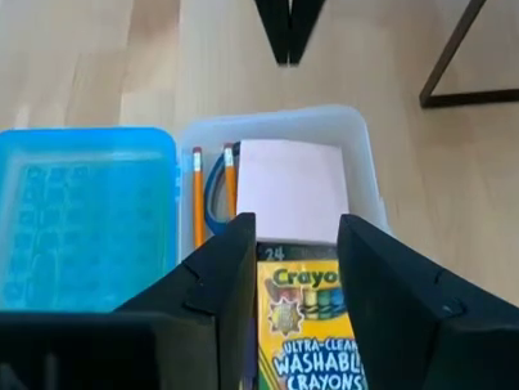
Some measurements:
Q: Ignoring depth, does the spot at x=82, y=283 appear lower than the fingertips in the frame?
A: Yes.
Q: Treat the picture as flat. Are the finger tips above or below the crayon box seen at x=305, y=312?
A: The finger tips appear above the crayon box seen at x=305, y=312 in the picture.
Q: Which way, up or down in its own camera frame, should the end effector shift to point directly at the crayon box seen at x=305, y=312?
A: Looks like down.
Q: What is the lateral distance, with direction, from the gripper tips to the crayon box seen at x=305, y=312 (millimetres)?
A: It's 16 mm right.
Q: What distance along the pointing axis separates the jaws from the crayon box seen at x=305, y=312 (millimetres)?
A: Approx. 101 mm.
